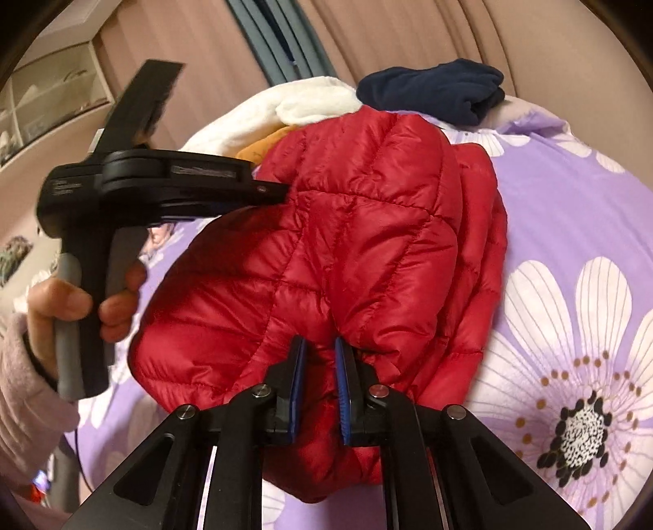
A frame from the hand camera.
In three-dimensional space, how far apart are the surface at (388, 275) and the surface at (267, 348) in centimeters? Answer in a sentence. In the real scene, the surface at (388, 275) and the surface at (267, 348) are separated by 6.6 centimetres, point to point.
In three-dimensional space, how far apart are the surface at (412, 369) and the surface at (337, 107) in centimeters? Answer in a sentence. In the real scene, the surface at (412, 369) and the surface at (337, 107) are separated by 60.3 centimetres, point to point.
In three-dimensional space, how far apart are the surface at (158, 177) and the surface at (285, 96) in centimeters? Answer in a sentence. In the real scene, the surface at (158, 177) and the surface at (285, 96) are separated by 62.0 centimetres, point to point.
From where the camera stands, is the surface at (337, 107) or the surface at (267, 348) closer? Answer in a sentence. The surface at (337, 107) and the surface at (267, 348) differ in depth, and the closer of them is the surface at (267, 348).
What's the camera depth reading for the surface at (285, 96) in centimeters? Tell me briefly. The surface at (285, 96) sits 52.4 centimetres from the camera.
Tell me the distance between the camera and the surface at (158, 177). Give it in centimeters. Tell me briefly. The surface at (158, 177) is at a depth of 8.6 centimetres.
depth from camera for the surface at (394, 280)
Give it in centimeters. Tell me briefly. The scene depth at the surface at (394, 280) is 10.1 centimetres.
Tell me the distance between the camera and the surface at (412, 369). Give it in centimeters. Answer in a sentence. From the viewpoint of this photo, the surface at (412, 369) is 9.9 centimetres away.
